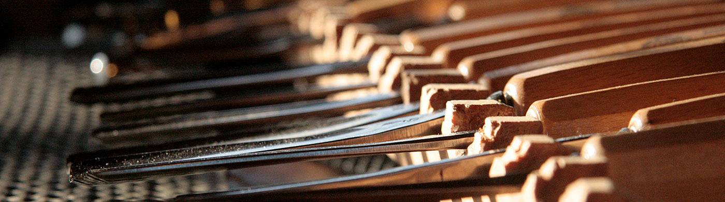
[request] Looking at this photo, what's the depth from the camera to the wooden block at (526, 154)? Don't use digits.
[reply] Seventeen centimetres.
